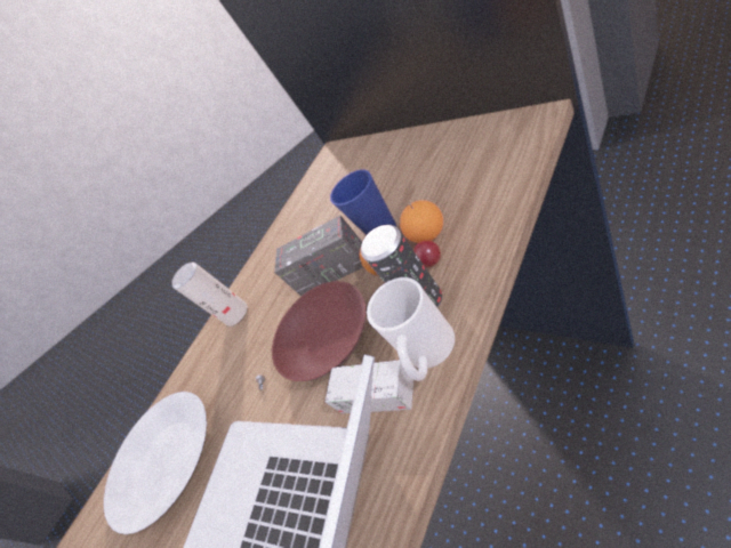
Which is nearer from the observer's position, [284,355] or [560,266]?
[284,355]

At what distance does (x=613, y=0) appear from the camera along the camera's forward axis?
1448 millimetres

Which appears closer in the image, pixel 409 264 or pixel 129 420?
pixel 409 264

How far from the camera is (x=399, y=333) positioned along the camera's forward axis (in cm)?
47.3

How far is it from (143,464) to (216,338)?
230mm

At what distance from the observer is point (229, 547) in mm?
510

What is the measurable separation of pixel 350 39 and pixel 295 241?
383 millimetres

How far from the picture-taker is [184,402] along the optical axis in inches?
27.94

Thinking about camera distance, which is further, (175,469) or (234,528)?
(175,469)

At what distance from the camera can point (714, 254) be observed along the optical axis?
4.150 feet

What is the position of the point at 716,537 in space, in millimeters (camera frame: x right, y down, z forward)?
(752, 564, 922)

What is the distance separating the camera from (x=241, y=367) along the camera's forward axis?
0.715 m

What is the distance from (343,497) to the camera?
0.919 ft

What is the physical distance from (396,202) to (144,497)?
0.613 meters

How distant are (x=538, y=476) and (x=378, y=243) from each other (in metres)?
0.987

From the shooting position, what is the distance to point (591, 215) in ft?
2.867

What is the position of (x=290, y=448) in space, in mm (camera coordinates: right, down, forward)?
(-96, 222, 550)

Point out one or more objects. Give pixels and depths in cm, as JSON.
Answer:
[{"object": "box", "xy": [319, 256], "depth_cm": 67.7}, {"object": "can", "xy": [398, 260], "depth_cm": 50.0}, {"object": "cup", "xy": [364, 206], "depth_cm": 65.3}, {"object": "ball", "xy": [427, 252], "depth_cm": 59.8}]
